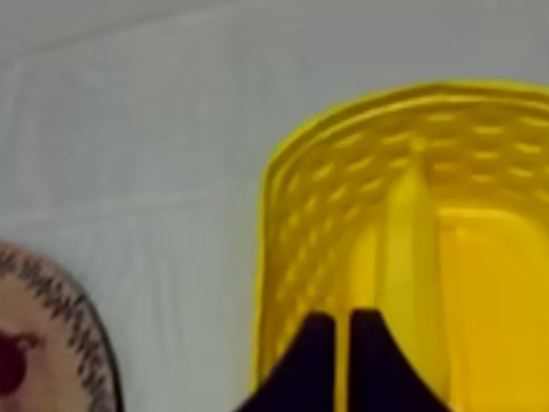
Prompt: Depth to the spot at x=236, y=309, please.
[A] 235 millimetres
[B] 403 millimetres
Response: [B]

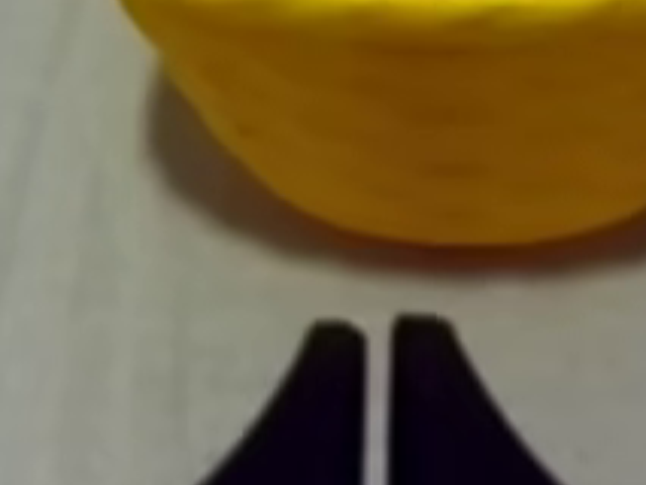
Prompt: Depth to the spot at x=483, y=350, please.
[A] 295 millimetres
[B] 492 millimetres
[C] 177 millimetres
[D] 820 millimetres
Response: [A]

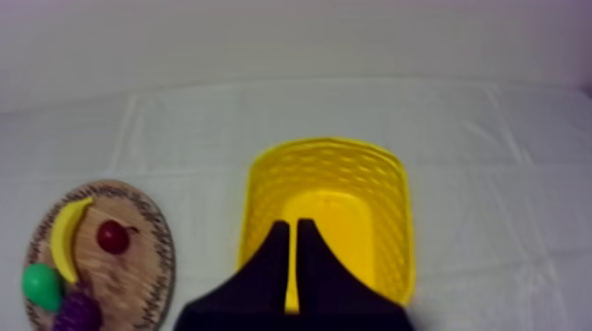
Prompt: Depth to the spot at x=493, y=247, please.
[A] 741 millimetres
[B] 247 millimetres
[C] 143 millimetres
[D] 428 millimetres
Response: [D]

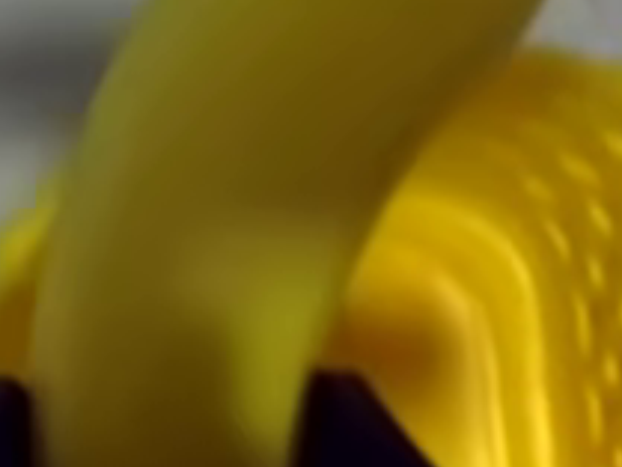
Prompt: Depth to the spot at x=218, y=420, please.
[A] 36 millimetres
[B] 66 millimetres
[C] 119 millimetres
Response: [C]

